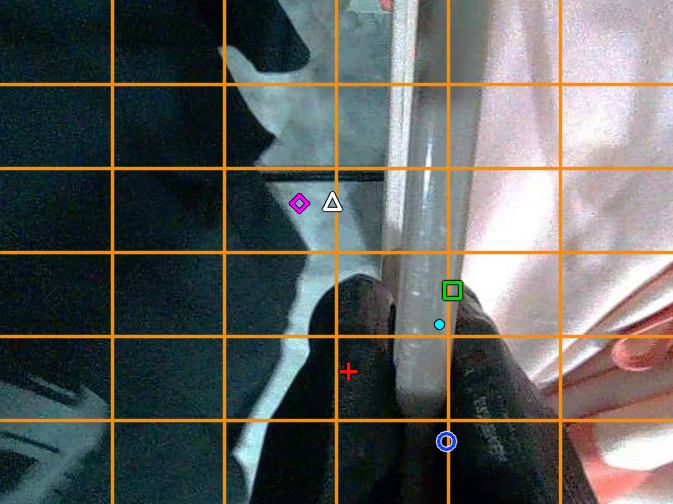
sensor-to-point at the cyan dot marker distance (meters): 0.063
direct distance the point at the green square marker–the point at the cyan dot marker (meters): 0.005
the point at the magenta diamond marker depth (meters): 0.826
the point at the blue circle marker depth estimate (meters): 0.063
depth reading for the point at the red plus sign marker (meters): 0.064
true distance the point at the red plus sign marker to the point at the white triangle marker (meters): 0.769
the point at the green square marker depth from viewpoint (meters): 0.062
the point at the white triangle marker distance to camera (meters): 0.826
